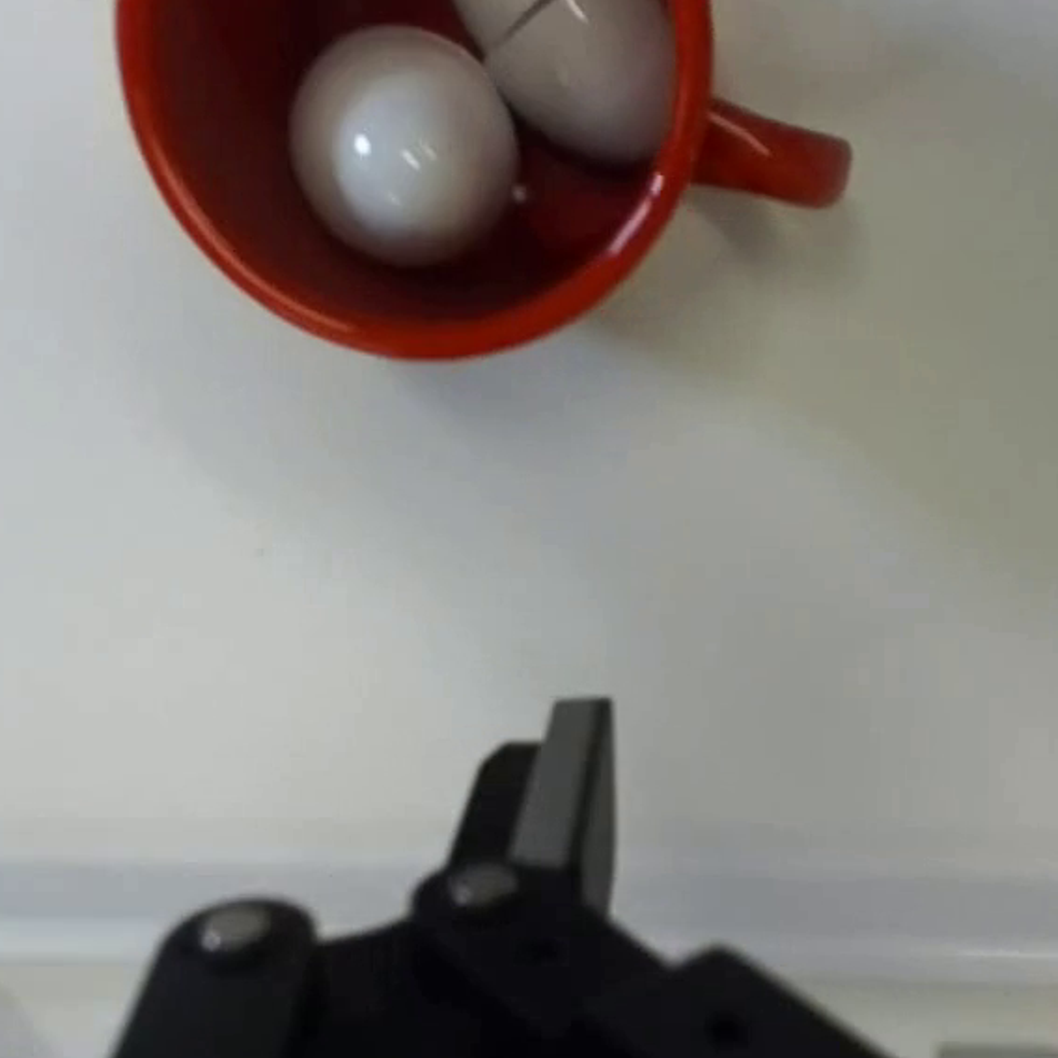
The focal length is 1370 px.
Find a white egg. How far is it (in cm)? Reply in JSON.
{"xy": [400, 124], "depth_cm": 23.4}
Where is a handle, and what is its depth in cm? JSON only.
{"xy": [782, 161], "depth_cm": 22.4}
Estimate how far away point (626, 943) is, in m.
0.110
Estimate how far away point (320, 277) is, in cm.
22.8
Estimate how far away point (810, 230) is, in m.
0.282
